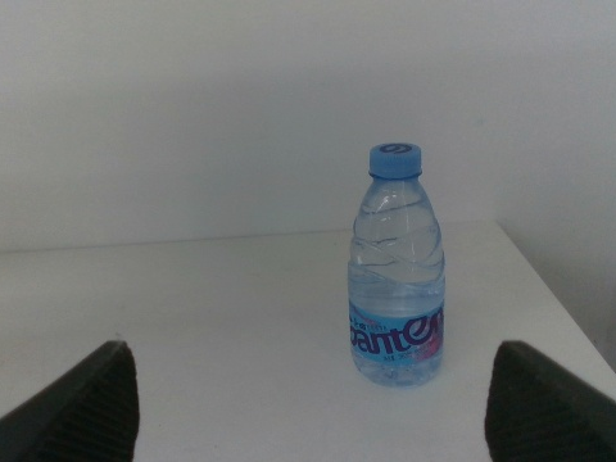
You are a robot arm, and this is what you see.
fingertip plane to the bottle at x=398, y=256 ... 24 cm
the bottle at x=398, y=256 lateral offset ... 7 cm right
